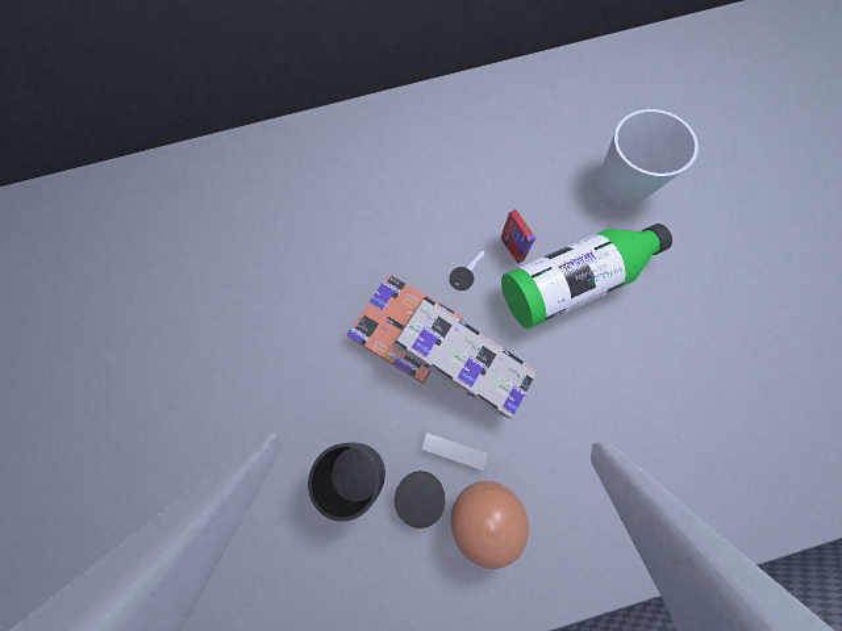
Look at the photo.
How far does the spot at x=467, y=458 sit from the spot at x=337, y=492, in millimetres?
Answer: Approximately 131 mm
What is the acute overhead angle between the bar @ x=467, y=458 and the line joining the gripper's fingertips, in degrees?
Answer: Approximately 16°
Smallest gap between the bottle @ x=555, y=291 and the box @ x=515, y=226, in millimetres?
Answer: Approximately 14 mm
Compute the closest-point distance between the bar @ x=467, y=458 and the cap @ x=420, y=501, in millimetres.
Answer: Approximately 19 mm
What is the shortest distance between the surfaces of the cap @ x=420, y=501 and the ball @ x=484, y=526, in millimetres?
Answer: Approximately 10 mm
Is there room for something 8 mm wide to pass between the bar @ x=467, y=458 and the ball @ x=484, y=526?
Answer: Yes
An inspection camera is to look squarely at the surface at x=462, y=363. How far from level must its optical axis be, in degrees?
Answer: Approximately 76°
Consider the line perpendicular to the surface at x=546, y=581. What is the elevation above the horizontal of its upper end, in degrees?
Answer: Approximately 90°
